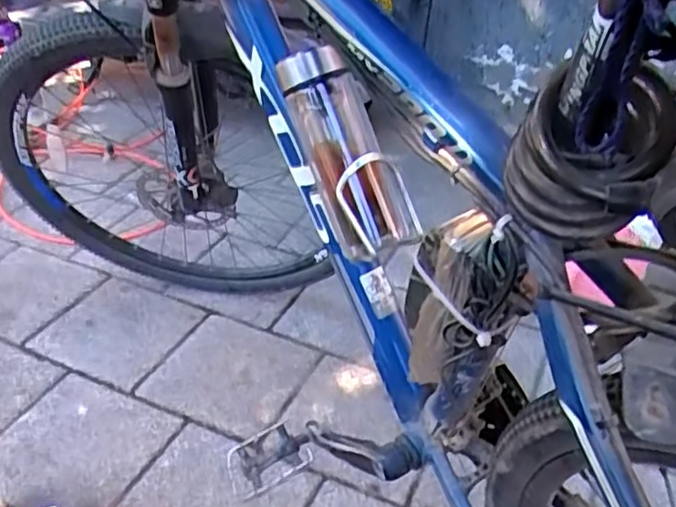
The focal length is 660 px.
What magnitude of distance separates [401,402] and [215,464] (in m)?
0.414

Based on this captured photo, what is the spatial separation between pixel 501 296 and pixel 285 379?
763mm

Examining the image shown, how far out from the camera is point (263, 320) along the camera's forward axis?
4.382 feet

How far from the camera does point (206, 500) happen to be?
3.166 ft

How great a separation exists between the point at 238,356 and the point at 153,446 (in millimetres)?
232

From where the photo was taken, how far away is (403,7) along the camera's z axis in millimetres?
2135

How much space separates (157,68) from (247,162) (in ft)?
0.918

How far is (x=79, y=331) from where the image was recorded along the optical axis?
123.0 centimetres

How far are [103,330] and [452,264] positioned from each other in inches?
36.56

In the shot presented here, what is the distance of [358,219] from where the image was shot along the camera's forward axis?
0.652 m

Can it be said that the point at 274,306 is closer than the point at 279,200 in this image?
No

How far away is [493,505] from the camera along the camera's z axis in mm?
626

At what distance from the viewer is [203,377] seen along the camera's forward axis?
1.158 meters

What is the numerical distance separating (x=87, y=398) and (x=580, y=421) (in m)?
0.910

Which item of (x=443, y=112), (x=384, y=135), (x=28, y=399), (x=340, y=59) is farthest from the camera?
(x=384, y=135)

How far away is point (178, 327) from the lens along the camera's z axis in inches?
49.92

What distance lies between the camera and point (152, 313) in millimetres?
1284

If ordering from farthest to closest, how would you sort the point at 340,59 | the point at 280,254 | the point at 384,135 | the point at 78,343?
the point at 384,135
the point at 280,254
the point at 78,343
the point at 340,59

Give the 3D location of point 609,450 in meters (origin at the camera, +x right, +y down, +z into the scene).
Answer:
(0.161, 0.117, 0.393)

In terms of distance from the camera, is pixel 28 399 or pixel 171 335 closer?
pixel 28 399

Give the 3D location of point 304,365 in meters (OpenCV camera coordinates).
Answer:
(-0.062, 0.204, 1.211)

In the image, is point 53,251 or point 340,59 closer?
point 340,59

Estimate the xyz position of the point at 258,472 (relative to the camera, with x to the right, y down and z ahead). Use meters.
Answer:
(-0.098, 0.271, 0.819)
